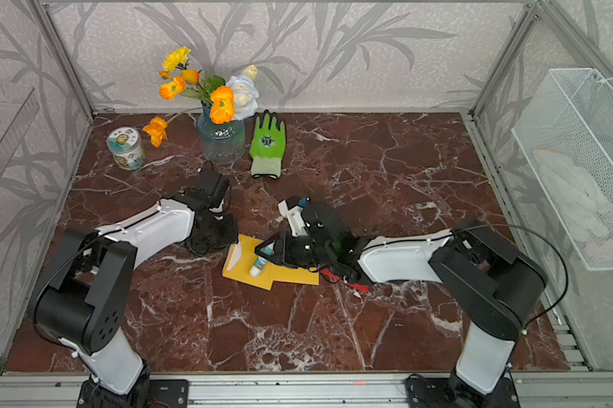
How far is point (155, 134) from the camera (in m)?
0.844
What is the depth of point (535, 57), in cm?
102.4
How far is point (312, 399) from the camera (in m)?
0.768
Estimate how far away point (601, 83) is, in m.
0.775
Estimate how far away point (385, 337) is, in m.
0.828
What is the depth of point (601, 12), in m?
0.827
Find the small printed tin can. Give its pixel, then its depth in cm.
(126, 148), 105.0 cm
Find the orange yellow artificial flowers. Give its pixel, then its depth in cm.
(235, 98), 79.7 cm
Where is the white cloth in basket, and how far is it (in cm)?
(580, 202), 77.6 cm
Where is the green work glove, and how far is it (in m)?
(267, 148), 1.135 m
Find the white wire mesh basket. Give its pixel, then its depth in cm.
(612, 204), 77.7 cm
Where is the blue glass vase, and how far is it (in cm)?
(212, 135), 102.9 cm
